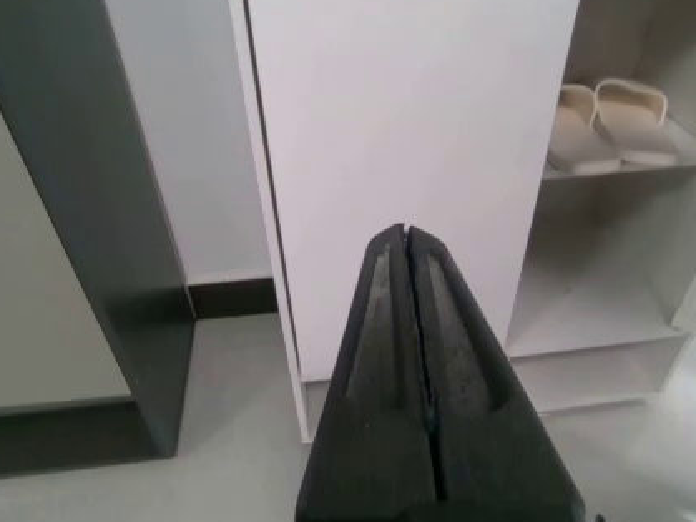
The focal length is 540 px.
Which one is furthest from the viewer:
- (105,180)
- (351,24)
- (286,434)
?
(286,434)

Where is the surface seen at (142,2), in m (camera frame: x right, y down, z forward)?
(-0.235, -0.295, 0.624)

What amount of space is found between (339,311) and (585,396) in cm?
38.9

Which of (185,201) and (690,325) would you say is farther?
(185,201)

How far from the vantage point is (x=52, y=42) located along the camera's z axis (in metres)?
0.49

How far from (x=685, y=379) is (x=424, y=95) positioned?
610mm

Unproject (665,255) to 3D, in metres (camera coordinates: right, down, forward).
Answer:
(0.402, -0.007, 0.668)

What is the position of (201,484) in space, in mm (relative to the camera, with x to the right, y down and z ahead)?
(-183, 281, 677)

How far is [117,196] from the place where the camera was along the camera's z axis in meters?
0.62

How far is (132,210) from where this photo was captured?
66.1cm

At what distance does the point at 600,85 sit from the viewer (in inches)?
24.32

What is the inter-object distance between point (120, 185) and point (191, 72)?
170 millimetres

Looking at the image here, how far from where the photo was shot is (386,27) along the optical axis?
0.40 metres

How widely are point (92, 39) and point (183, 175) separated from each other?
0.729 feet

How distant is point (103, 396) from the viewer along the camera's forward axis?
0.61m

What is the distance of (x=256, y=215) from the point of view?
81.3 centimetres

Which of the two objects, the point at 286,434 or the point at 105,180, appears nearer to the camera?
the point at 105,180

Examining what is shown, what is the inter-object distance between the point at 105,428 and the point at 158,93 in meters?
0.44

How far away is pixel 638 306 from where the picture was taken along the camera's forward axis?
689 mm

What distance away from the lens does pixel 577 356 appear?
2.482 feet

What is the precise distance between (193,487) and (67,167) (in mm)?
413

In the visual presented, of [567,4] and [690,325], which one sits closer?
[567,4]

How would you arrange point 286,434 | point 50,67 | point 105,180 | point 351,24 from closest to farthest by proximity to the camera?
point 351,24 → point 50,67 → point 105,180 → point 286,434
